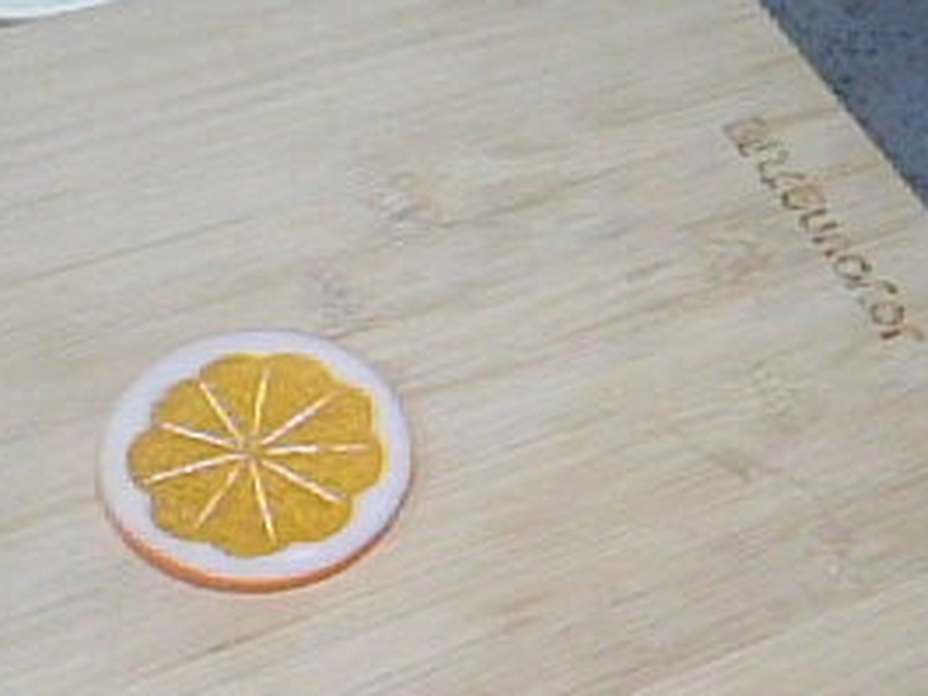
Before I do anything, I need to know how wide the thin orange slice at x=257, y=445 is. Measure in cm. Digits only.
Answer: 5.6
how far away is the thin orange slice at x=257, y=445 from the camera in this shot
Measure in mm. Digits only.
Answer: 317
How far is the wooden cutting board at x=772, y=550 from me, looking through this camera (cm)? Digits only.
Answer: 31.8
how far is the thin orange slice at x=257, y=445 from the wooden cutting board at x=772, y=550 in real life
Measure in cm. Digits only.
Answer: 9.7
